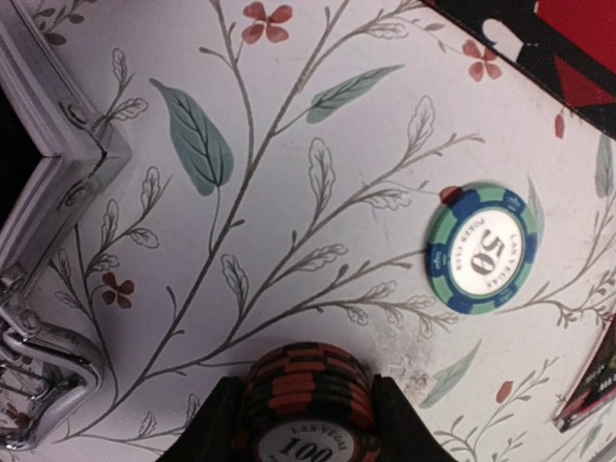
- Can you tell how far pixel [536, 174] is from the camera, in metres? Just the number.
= 0.085
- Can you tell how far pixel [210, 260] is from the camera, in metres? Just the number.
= 0.086
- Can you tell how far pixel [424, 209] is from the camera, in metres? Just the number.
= 0.086
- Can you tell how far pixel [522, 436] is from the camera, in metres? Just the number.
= 0.110
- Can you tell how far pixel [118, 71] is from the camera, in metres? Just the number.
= 0.074
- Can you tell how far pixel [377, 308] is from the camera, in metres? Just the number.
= 0.091
